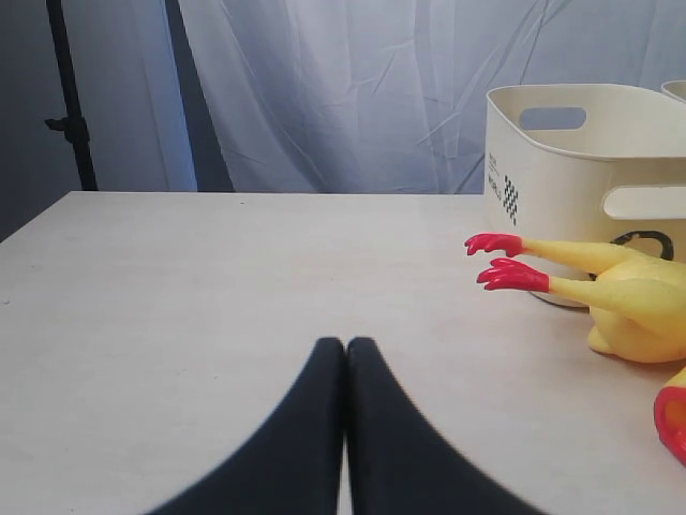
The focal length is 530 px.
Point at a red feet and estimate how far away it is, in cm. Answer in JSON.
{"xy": [487, 241], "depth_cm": 39.1}
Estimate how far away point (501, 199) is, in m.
0.516
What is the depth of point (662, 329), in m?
0.353
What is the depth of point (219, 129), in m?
0.960
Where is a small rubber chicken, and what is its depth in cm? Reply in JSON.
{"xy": [635, 299], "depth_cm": 35.2}
